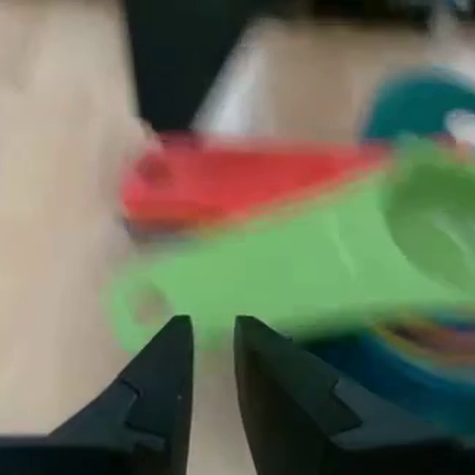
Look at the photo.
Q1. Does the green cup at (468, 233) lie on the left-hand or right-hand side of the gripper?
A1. right

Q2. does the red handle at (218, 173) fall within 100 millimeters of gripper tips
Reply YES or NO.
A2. YES

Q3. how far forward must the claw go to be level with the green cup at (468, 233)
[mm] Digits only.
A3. 29

